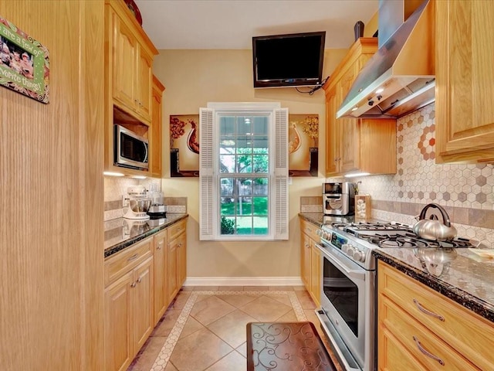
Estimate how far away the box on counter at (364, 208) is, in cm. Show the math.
Opposite edges: (363, 194), (363, 219)
Physical size ≈ 26.2 cm
Size in the image = 219 - 194 = 25 px
Focal length ≈ 230 px
Depth = focal length · physical size / size in the image = 230 · 26.2 / 25 = 241.0 cm
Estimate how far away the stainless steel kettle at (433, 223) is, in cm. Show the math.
Opposite edges: (412, 229), (456, 229)
Physical size ≈ 25.5 cm
Size in the image = 456 - 412 = 44 px
Depth = focal length · physical size / size in the image = 230 · 25.5 / 44 = 133.3 cm
